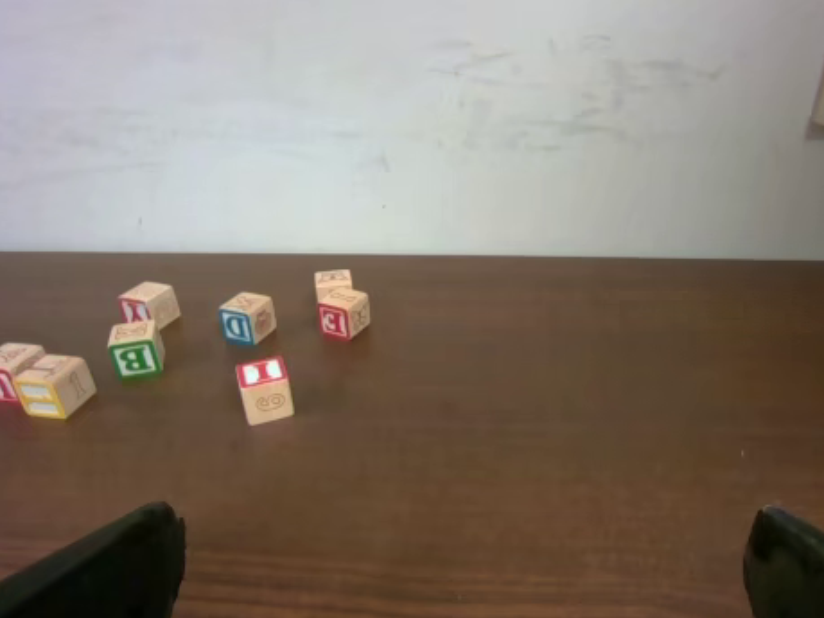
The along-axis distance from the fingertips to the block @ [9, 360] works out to twenty-seven centimetres.
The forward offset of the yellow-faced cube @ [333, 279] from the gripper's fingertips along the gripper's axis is forty centimetres.
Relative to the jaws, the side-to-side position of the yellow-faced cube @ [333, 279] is eleven centimetres to the left.
